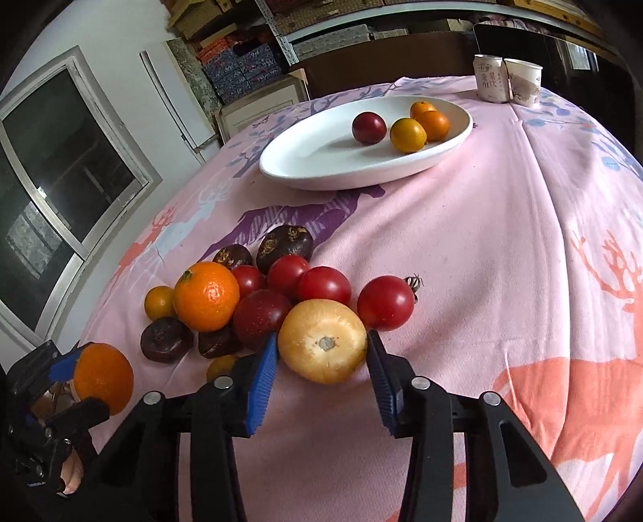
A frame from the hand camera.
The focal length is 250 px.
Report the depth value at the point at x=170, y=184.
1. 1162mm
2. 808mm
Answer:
1.
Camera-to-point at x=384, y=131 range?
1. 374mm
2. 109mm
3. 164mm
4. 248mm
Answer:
4.
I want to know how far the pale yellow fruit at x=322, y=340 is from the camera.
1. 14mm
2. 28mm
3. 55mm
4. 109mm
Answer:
4.
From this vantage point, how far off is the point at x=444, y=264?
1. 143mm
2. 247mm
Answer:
1.
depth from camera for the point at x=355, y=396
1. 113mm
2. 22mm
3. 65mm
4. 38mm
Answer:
1.
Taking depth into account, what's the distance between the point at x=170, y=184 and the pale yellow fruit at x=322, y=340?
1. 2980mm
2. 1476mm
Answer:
2.
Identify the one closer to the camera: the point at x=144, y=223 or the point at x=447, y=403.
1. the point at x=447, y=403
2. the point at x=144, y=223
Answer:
1.
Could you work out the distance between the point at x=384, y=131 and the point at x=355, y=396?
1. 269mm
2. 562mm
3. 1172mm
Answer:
1.
